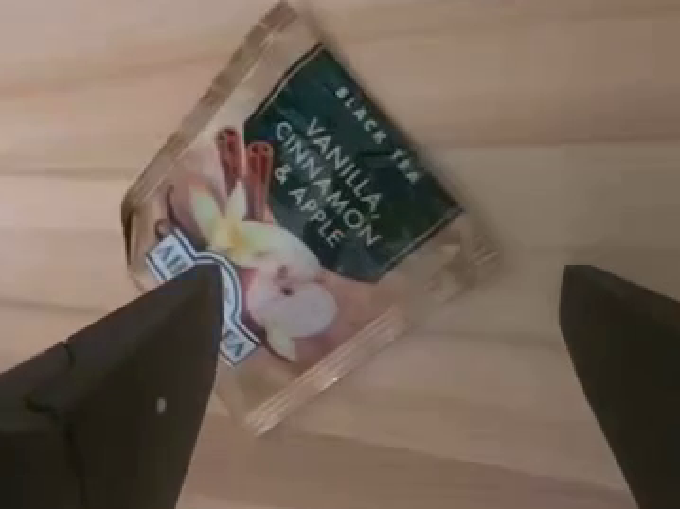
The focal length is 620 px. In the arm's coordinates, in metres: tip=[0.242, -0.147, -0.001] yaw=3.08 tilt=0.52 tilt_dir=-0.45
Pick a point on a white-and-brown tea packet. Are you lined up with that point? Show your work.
White-and-brown tea packet: at (292, 193)
Going straight down, the gripper lands at: (423, 274)
Error right in the image ≈ -0.029 m
Error up in the image ≈ 0.014 m
Image right, in the arm's axes = (cos(yaw), sin(yaw)) = (cos(3.08), sin(3.08)) = (-0.998, 0.062)
Image up, in the arm's axes = (-sin(yaw), cos(yaw)) = (-0.062, -0.998)
Move = error right × image right + error up × image up = -0.029 × (-0.998, 0.062) + 0.014 × (-0.062, -0.998) = (0.028, -0.016) m
Goal = tip + move = (0.242, -0.147) + (0.028, -0.016) = (0.270, -0.163) m
Distance to move = √(0.028² + (-0.016)²) = 0.032 m
Lined up (within 0.02 m)? 0.032 ≥ 0.02, so no
